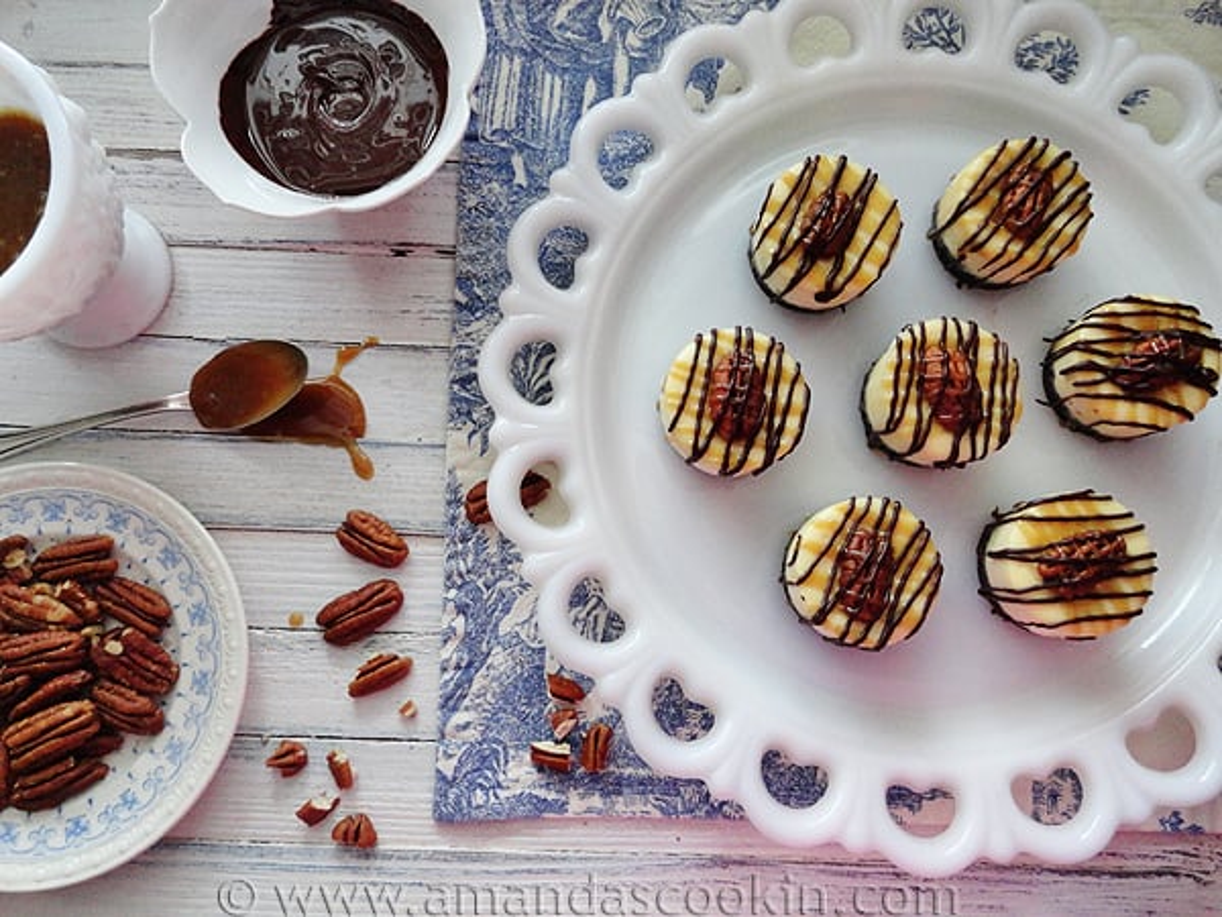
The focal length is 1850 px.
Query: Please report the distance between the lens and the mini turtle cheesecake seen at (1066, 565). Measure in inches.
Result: The mini turtle cheesecake seen at (1066, 565) has a depth from the camera of 25 inches.
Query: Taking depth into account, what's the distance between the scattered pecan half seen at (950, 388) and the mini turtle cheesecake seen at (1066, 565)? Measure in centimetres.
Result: Between the scattered pecan half seen at (950, 388) and the mini turtle cheesecake seen at (1066, 565), the distance is 7 centimetres.
